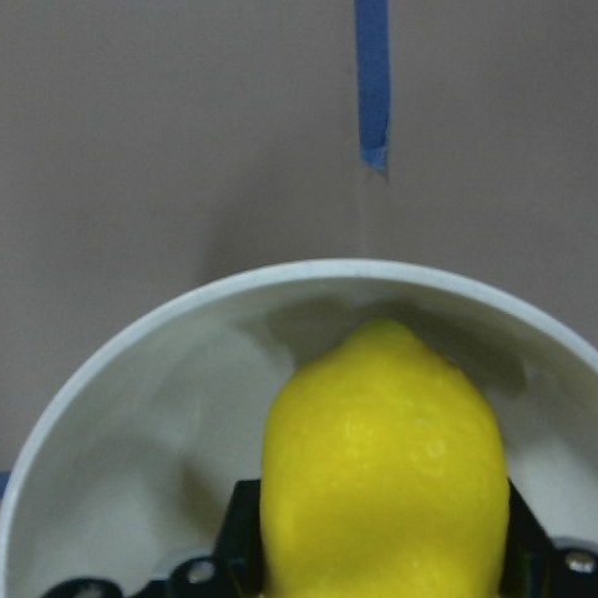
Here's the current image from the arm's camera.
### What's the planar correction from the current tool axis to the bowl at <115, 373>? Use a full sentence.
The gripper is lined up with the bowl at <115, 373> once it moves 58 mm to the left and 45 mm up.

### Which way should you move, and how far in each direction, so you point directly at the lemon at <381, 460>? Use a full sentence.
To line the gripper up with the lemon at <381, 460>, it should move 1 mm to the right and 24 mm up.

